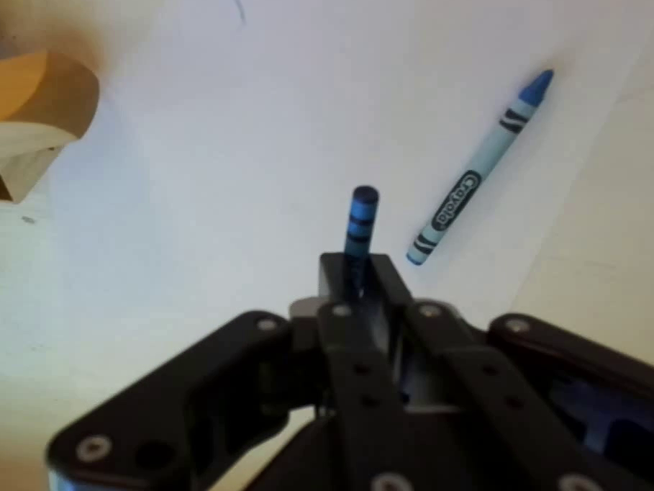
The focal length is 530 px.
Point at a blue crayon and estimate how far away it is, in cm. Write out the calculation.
Position in the image: (520, 111)
Edge pixels: (410, 260), (551, 69)
Size in pixels = sqrt((551 - 410)^2 + (260 - 69)^2) = 237 px
Actual size ≈ 9.1 cm
Depth = focal length * actual size / size in pixels = 530 * 9.1 / 237 = 20.4 cm
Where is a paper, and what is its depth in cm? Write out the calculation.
Position in the image: (306, 85)
Edge pixels: (52, 170), (578, 170)
Size in pixels = 578 - 52 = 526 px
Actual size ≈ 21.5 cm
Depth = focal length * actual size / size in pixels = 530 * 21.5 / 526 = 21.7 cm
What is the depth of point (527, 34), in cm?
18.5
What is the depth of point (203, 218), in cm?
23.3
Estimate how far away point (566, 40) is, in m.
0.185
